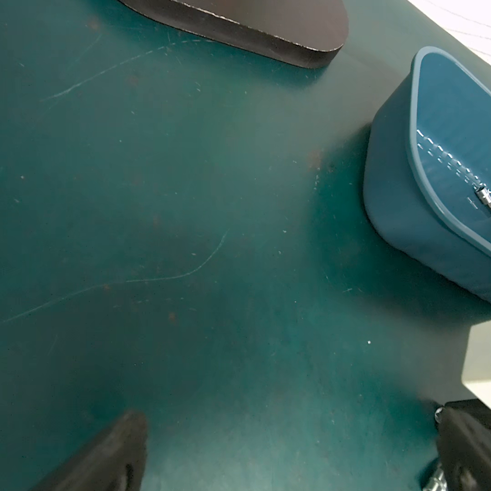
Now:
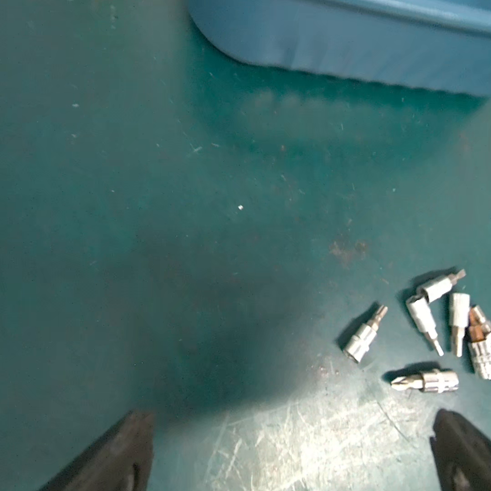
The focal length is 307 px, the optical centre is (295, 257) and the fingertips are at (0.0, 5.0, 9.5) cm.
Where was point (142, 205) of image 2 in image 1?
[310, 319]
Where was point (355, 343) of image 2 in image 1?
[435, 484]
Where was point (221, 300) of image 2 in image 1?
[349, 414]
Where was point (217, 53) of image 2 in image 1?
[370, 228]
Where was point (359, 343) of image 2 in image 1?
[438, 484]
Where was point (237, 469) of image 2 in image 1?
out of view
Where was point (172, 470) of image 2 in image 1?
out of view
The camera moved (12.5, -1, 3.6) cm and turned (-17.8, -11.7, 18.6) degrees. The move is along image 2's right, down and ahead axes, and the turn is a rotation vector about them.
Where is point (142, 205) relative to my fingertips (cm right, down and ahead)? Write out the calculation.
Match in image 1: (310, 319)
Lens distortion: small
With the camera's turn undone = (310, 319) rotated by (17.8, 11.7, -18.6) degrees = (377, 206)
Parallax in x = 377 − 142 = 235 px
Pixels from centre = 377 − 295 = 82 px
Depth = (focal length × move right − pixels from centre × move ahead) ÷ parallax = (307 × 12.5 − 82 × 3.6) ÷ 235 = (3837.5 − 295.2) ÷ 235 = 3542.3 ÷ 235 = 15.1 cm
Right of the camera ≈ -7.5 cm
Down from the camera ≈ -2.4 cm
From the fingertips = (right, down, depth) − fingertips = (-7.5, -2.4, 15.1) − (0.0, 5.0, 9.5) = (-7.5, -7.4, 5.6) cm
Is that point where the fingertips would close? no
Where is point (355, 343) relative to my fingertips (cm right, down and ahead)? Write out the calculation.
Match in image 1: (435, 484)
Lens distortion: small
With the camera's turn undone = (435, 484) rotated by (17.8, 11.7, -18.6) degrees = (544, 320)
Parallax in x = 544 − 355 = 189 px
Pixels from centre = 544 − 295 = 249 px
Depth = (focal length × move right − pixels from centre × move ahead) ÷ parallax = (307 × 12.5 − 249 × 3.6) ÷ 189 = (3837.5 − 896.4) ÷ 189 = 2941.1 ÷ 189 = 15.6 cm
Right of the camera ≈ 3.1 cm
Down from the camera ≈ 4.1 cm
From the fingertips = (right, down, depth) − fingertips = (3.1, 4.1, 15.6) − (0.0, 5.0, 9.5) = (3.1, -0.9, 6.1) cm
Is that point where the fingertips would close? no
